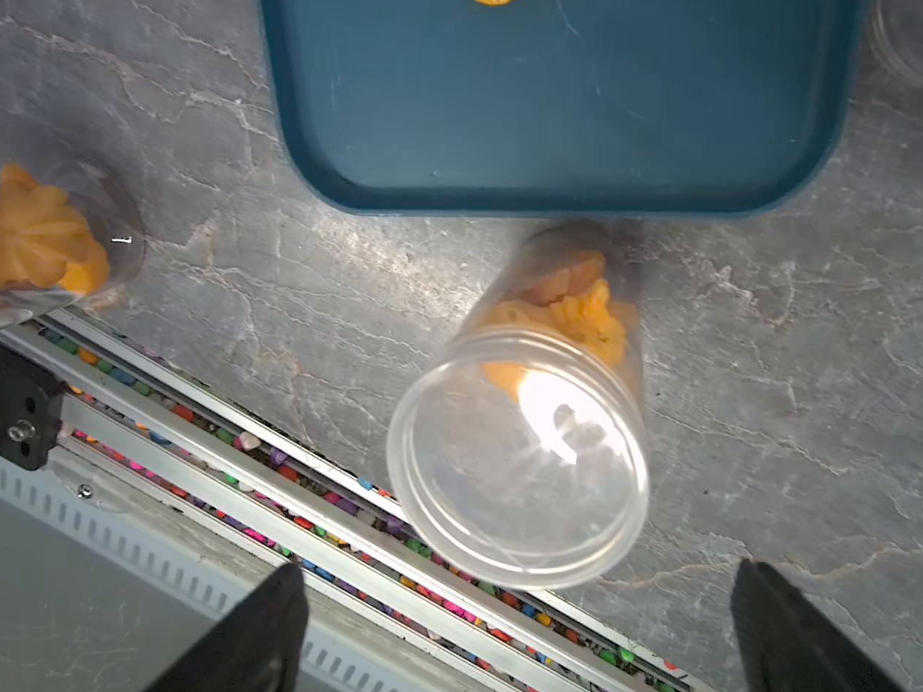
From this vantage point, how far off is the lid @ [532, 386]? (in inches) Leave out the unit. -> 5
